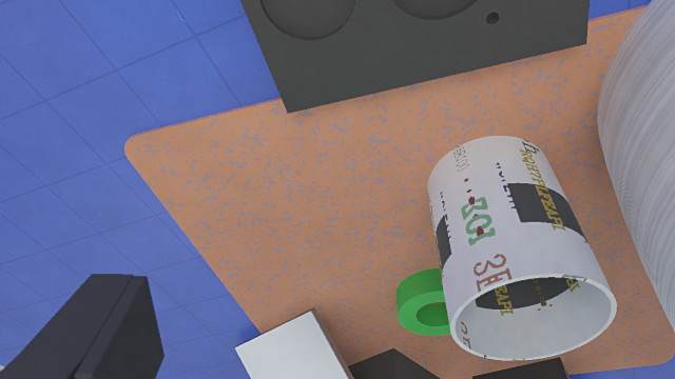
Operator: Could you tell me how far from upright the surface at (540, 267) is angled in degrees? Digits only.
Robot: 0
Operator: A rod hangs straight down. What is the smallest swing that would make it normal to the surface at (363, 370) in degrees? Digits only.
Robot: 90
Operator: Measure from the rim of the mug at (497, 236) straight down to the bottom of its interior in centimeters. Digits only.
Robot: 8.4
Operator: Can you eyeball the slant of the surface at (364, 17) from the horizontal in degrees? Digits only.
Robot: 0
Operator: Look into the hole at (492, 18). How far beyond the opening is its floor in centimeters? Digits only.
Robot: 0.4
